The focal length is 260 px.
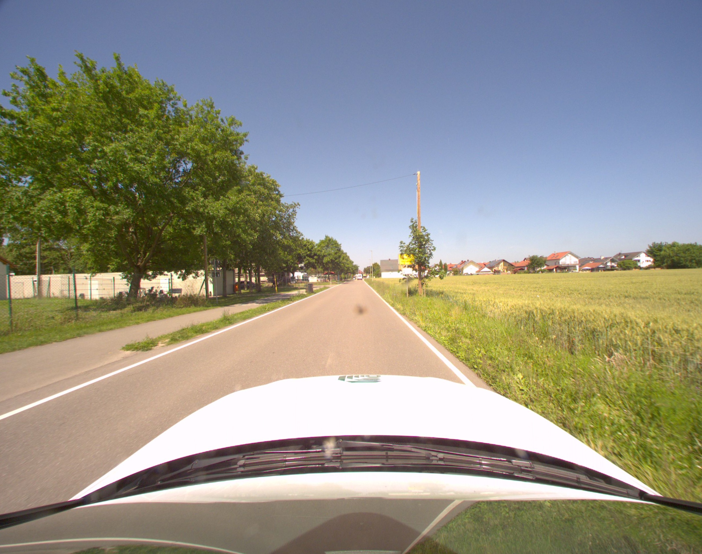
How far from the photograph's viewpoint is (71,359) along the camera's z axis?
16.9 feet

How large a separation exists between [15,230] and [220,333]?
34.3 ft

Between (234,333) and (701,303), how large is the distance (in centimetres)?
1422

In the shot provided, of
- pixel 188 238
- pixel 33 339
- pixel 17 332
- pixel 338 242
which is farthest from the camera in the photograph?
pixel 338 242

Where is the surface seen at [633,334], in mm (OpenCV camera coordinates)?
(4263, 901, 4035)

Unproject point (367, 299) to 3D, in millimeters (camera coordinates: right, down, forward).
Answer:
(767, 1603, 18038)

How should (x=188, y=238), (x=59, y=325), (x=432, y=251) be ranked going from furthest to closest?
(x=188, y=238) > (x=432, y=251) > (x=59, y=325)

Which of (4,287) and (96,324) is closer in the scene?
(96,324)

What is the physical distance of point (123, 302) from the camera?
15369mm

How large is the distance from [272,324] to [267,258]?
23210 mm

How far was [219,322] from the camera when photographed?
8.92 m

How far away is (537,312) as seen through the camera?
6526 mm

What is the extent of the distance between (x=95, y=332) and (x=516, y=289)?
73.9ft

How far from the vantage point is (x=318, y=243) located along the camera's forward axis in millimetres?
59890

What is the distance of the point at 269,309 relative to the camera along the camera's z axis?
42.8 feet

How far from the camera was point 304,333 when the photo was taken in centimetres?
714

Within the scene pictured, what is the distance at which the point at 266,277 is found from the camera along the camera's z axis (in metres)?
56.0

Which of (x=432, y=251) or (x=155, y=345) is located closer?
(x=155, y=345)

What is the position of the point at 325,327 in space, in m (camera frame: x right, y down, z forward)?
(-0.91, 1.57, 8.01)

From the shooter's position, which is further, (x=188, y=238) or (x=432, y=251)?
(x=188, y=238)

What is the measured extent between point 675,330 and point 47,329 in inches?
557

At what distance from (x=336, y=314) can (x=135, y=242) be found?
47.2 ft

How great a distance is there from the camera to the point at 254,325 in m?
8.57
